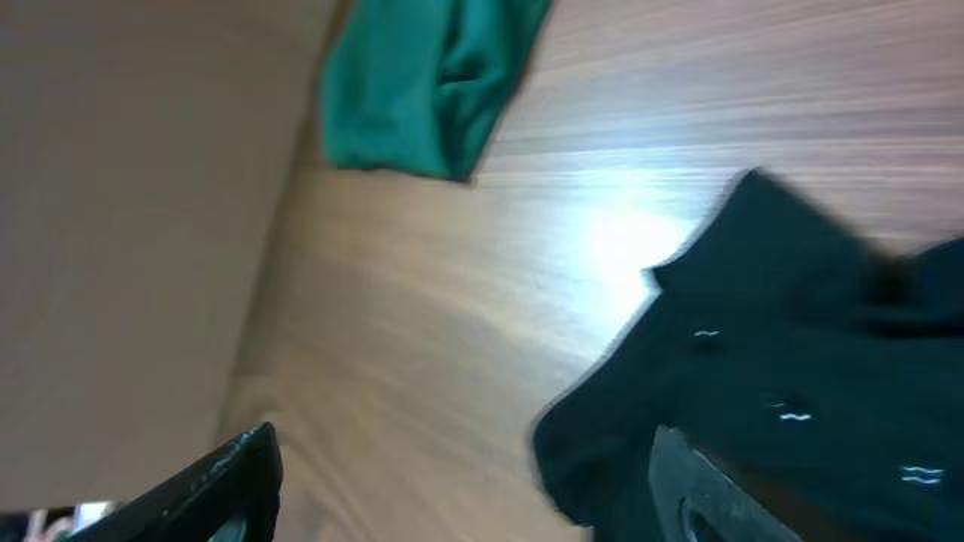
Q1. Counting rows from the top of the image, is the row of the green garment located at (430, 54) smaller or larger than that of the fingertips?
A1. smaller

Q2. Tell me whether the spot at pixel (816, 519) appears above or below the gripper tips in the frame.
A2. below

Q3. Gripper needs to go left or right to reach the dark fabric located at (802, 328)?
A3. right

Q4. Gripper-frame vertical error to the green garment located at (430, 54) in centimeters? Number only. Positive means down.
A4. -6.6

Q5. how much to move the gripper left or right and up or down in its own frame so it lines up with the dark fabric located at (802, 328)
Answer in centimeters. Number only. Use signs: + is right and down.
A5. 14.8, 4.5

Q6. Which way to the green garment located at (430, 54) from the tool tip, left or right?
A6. left

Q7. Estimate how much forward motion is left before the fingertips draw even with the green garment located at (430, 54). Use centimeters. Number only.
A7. 38.2

